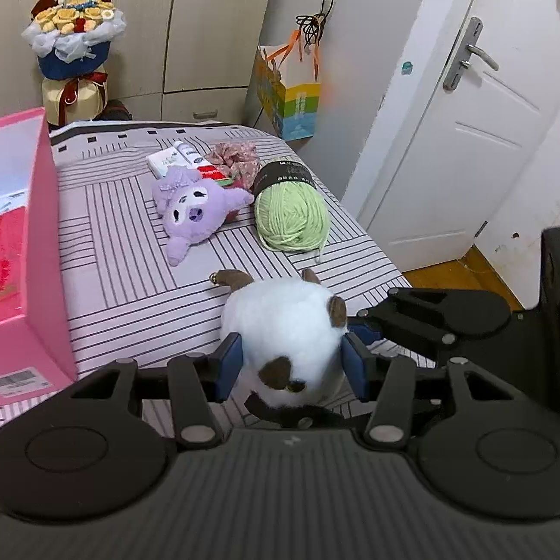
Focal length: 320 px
quick depth q: does the pink box at (31,343) need to go farther from the cam or closer to the cam to get to the purple plush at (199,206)?
a: farther b: closer
a
Going by the image alone, is the white plush toy on the right or the left of the pink box at (31,343)?
a: right b: left
a
Would the robot find the green yarn ball narrow enough for its fingers, which open to 0.04 m?
a: Yes b: No
b
Given the purple plush, is the pink box at (31,343) left or right of it in the image?
a: right b: left
b
Is the white plush toy located up or down from the purple plush, as seen in the picture?
a: up b: down
b
With the white plush toy as the fixed target, is the green yarn ball moved down or up in the image?
a: down b: up
a
In the photo, is the pink box at (31,343) right or left of the green yarn ball?
a: right b: left
b
Does moving the white plush toy to where the green yarn ball is mean moving it farther from the camera or closer to the camera?
a: farther b: closer
a
